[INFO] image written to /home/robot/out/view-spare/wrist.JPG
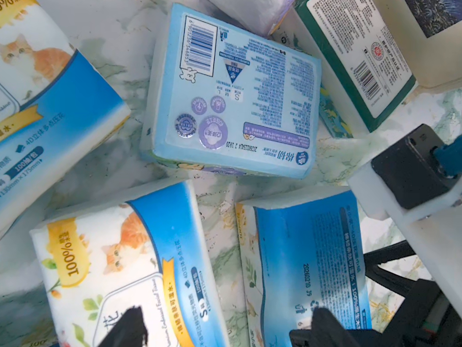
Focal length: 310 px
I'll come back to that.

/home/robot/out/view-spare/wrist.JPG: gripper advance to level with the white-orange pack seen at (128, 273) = 6.4 cm.
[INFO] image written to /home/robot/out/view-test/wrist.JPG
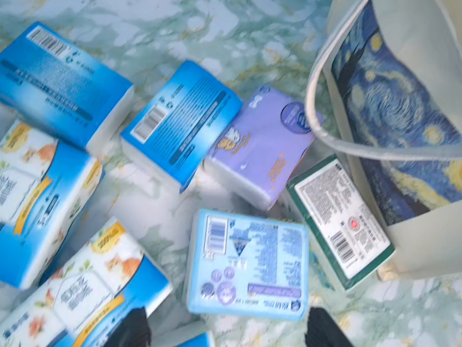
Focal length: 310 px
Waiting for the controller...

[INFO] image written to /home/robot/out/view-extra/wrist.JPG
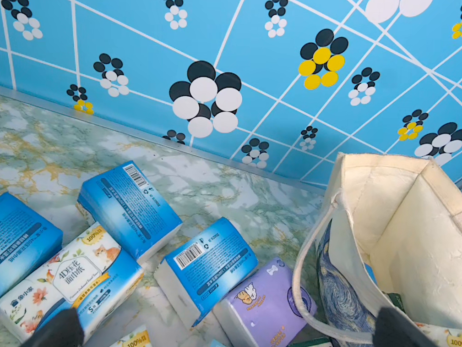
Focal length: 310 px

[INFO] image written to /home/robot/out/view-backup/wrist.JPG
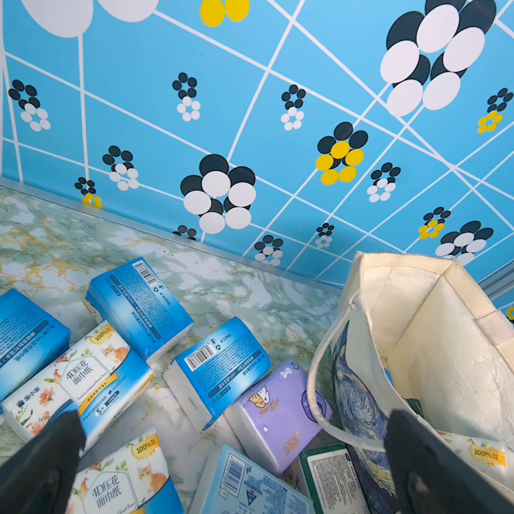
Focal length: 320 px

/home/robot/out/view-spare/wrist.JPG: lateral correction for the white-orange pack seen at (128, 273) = Left.
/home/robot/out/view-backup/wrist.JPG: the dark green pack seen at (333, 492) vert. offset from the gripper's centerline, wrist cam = Down by 37.6 cm.
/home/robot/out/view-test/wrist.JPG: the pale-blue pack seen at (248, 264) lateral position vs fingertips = Right by 3.1 cm.
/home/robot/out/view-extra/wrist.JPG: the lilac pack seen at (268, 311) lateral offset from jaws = Right by 6.9 cm.
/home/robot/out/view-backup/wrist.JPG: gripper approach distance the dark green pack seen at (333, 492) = 17.7 cm.
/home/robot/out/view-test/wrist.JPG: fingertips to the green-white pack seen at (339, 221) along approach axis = 24.9 cm.
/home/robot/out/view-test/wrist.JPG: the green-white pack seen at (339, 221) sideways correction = Right by 14.9 cm.
